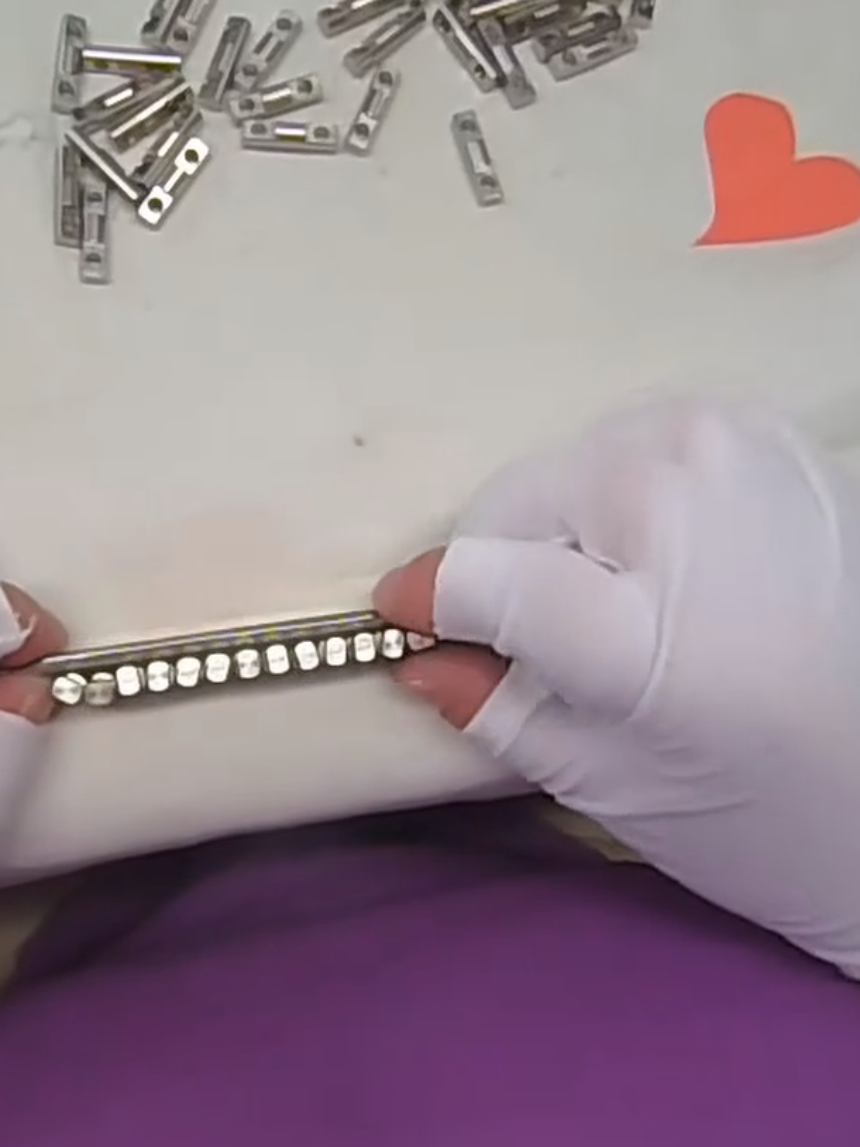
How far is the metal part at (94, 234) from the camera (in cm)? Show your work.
Edge pixels: (94, 172), (93, 284)
Actual size ≈ 2.6 cm
Size in pixels = √((94 − 93)² + (284 − 172)²) = 112 px
Focal length ≈ 1040 px
Depth = focal length × actual size / size in pixels = 1040 × 2.6 / 112 = 24.1 cm
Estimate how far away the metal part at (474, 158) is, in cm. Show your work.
Edge pixels: (459, 112), (493, 207)
Actual size ≈ 2.5 cm
Size in pixels = √((493 − 459)² + (207 − 112)²) = 101 px
Depth = focal length × actual size / size in pixels = 1040 × 2.5 / 101 = 25.7 cm
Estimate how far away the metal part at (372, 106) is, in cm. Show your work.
Edge pixels: (389, 68), (353, 155)
Actual size ≈ 2.3 cm
Size in pixels = √((389 − 353)² + (155 − 68)²) = 94 px
Depth = focal length × actual size / size in pixels = 1040 × 2.3 / 94 = 25.4 cm
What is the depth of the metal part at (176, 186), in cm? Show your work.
Edge pixels: (203, 139), (142, 224)
Actual size ≈ 2.5 cm
Size in pixels = √((203 − 142)² + (224 − 139)²) = 105 px
Depth = focal length × actual size / size in pixels = 1040 × 2.5 / 105 = 24.8 cm
